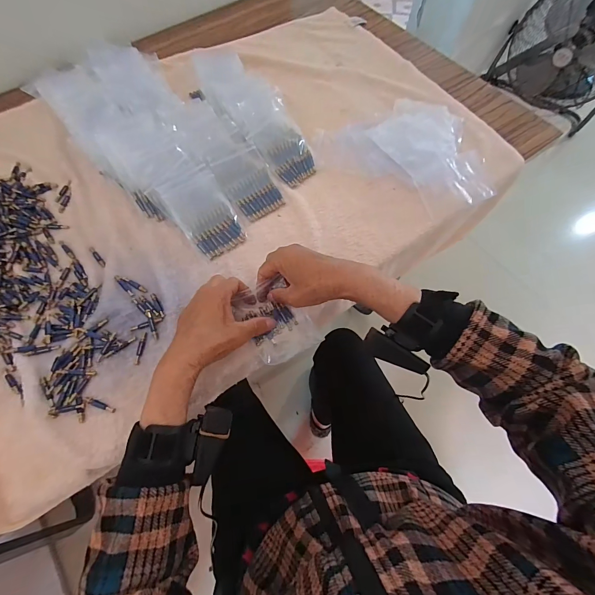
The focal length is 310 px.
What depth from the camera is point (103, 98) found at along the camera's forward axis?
50.0 cm

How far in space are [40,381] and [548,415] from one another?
1.717ft

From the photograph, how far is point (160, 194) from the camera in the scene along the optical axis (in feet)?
1.400

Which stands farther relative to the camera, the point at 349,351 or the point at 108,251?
the point at 349,351

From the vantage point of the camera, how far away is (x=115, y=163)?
444 mm

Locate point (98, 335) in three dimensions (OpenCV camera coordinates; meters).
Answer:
(-0.251, 0.048, 0.394)

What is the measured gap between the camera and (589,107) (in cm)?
158.2

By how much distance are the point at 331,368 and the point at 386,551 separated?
420 millimetres

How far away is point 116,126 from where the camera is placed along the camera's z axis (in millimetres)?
453

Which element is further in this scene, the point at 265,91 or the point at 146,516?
the point at 265,91

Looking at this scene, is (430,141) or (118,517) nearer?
(118,517)

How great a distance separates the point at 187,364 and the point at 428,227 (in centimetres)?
37.6

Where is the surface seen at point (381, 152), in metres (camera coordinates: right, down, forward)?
(0.133, -0.229, 0.495)

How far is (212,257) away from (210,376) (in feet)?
0.540

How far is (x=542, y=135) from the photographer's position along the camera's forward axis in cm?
52.6

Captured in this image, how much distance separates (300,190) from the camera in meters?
0.485

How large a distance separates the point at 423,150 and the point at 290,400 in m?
0.839

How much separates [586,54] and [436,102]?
1706 mm

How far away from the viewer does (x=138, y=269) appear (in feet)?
1.411

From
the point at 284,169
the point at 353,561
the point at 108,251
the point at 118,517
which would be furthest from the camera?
the point at 284,169

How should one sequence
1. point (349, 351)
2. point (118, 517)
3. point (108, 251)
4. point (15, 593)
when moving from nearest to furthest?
1. point (118, 517)
2. point (108, 251)
3. point (349, 351)
4. point (15, 593)

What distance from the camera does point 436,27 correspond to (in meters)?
1.405

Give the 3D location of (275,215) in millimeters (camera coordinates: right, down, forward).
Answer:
(-33, -122, 468)
